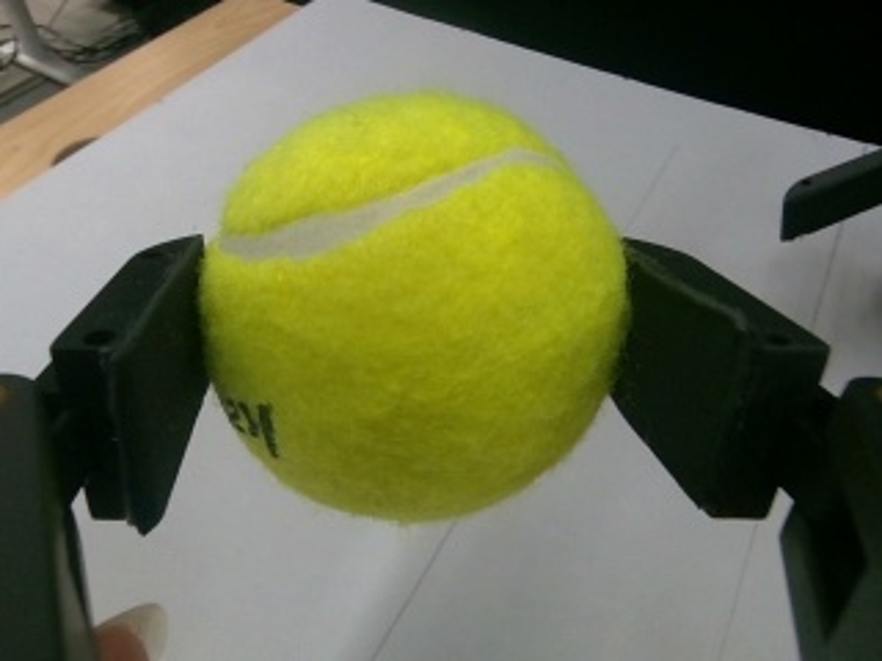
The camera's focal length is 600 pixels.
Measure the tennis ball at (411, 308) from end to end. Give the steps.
Real span ≈ 6.6 cm
Edge pixels: (283, 137), (536, 475)
Span in pixels = sqrt((536 - 283)^2 + (475 - 137)^2) = 422 px
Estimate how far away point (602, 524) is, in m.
0.218
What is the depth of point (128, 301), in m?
0.086
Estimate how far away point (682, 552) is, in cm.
21.2
